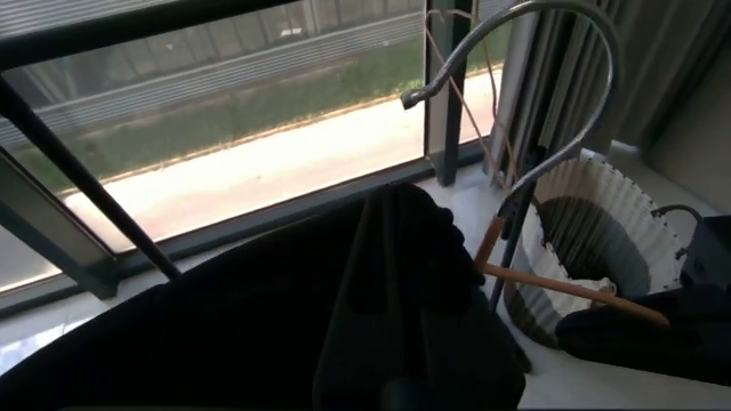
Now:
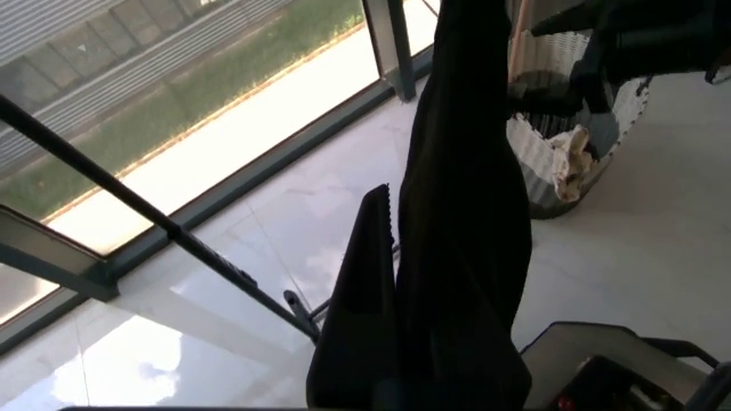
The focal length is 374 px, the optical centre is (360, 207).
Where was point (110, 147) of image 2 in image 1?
[161, 137]
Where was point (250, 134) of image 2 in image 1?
[292, 158]
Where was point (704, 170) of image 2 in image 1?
out of view
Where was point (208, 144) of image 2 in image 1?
[250, 157]
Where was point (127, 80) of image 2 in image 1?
[197, 83]
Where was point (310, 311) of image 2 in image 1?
hidden
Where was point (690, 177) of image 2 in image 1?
out of view
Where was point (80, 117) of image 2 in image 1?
[145, 104]
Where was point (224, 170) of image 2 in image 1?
[257, 184]
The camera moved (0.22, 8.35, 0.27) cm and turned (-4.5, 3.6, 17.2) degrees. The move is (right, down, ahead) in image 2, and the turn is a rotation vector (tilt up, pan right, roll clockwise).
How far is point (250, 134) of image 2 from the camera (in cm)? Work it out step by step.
In image 1: (292, 158)
Lens distortion: small
Corrected for the turn = (292, 158) rotated by (4.5, -3.6, -17.2) degrees = (251, 154)
Parallax in y = 154 - 134 = 20 px
Pixels from centre = 154 - 207 = -53 px
Depth = (focal length · move down - pixels from centre · move ahead) / parallax = (374 · 8.35 - (-53) · 0.27) / 20 = (3122.9 - (-14.31)) / 20 = 3137.21 / 20 = 156.9 cm
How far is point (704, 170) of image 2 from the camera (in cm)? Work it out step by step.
In image 1: out of view, so can't triangulate
Estimated depth ≈ 127.2 cm
